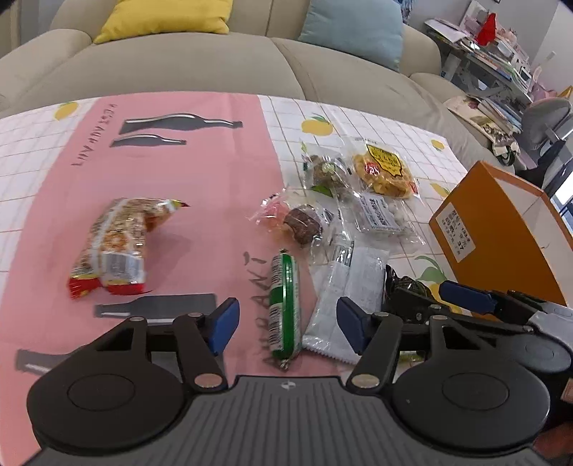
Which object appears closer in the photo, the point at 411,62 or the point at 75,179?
the point at 75,179

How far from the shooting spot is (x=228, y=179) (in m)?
0.279

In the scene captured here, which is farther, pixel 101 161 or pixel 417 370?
pixel 101 161

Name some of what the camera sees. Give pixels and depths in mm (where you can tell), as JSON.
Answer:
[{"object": "red-orange snack bag", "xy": [115, 244], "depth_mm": 152}, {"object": "white flat pack", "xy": [346, 290]}, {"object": "green sausage stick", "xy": [285, 304], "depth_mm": 185}]

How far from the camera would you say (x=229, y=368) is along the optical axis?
168 mm

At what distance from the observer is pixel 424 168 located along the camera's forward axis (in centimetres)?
42.7

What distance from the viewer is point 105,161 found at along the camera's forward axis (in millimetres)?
251

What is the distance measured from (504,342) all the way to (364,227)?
0.641 feet

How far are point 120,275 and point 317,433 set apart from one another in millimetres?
157

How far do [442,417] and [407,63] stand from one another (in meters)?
1.493

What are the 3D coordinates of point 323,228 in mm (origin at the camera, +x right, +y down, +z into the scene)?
(34, -11, 253)

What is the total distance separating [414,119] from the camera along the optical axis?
603 mm

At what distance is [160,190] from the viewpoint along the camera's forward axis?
0.809ft

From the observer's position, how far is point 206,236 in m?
0.230

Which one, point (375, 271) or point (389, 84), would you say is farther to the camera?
point (389, 84)

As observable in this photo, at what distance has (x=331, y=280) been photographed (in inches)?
8.87

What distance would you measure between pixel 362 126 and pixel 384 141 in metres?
0.050

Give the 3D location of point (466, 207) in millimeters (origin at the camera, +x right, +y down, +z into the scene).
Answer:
(212, -39, 265)
